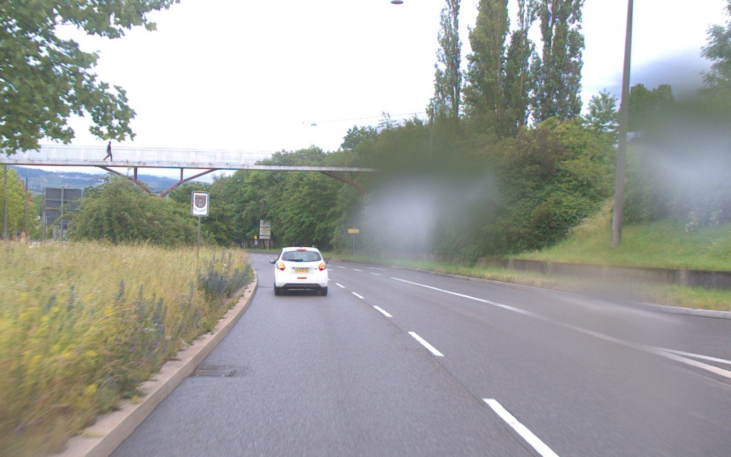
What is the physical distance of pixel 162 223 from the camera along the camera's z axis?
1478 inches

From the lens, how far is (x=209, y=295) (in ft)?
50.1

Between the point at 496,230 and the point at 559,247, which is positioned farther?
the point at 496,230

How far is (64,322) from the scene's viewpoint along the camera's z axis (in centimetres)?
732

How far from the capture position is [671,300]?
1958 centimetres

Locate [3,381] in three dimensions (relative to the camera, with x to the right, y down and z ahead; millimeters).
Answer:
(-2399, 962, 4924)

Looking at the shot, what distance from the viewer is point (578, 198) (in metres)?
38.2

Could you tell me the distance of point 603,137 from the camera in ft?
162

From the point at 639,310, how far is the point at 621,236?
12.0m

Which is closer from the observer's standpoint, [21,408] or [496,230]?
[21,408]

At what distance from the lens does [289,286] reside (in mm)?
22550

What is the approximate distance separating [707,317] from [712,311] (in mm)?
446

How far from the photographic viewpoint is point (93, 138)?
13494 millimetres

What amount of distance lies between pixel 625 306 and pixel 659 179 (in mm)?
12289

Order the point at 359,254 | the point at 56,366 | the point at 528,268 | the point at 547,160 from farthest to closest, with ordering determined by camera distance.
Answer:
the point at 359,254 → the point at 547,160 → the point at 528,268 → the point at 56,366

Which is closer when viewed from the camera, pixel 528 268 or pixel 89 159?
pixel 528 268

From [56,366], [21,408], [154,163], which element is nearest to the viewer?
[21,408]

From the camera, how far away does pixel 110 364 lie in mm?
6910

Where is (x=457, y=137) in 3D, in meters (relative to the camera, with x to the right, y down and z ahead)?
(9.43, -8.85, 77.81)

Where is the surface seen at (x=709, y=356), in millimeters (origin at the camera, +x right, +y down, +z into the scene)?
(4952, 1758, 10926)

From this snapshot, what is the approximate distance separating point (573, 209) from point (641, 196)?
508cm

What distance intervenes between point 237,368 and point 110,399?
10.9 feet

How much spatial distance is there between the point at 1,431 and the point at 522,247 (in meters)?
34.4
